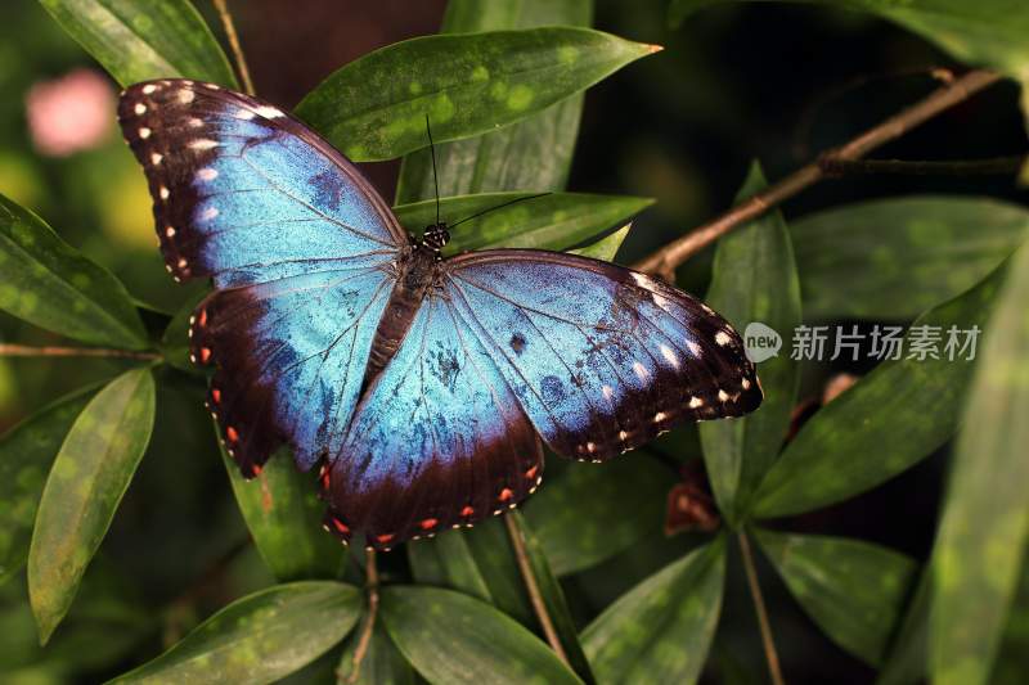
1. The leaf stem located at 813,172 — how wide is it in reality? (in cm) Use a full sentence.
The breadth of the leaf stem located at 813,172 is about 0.3 cm.
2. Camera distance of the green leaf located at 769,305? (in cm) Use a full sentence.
The depth at the green leaf located at 769,305 is 24.7 cm.
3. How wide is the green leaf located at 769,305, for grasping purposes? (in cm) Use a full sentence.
A grasp on the green leaf located at 769,305 requires a jaw opening of about 1.7 cm.
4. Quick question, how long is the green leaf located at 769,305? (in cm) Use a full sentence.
In the real world, the longest dimension of the green leaf located at 769,305 is about 6.3 cm.
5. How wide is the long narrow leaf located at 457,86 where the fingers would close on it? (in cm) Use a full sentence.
The span of the long narrow leaf located at 457,86 from edge to edge is 1.7 cm.
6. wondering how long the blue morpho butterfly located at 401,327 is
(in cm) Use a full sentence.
From one end to the other, the blue morpho butterfly located at 401,327 is roughly 11.8 cm.
